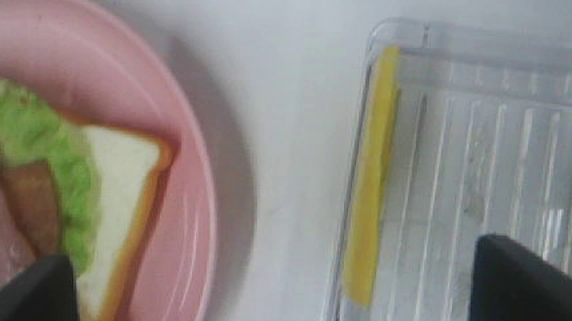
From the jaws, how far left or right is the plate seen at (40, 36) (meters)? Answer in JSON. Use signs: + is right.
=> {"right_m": -0.096}
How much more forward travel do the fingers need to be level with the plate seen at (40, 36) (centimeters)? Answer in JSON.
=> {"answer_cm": 19.7}
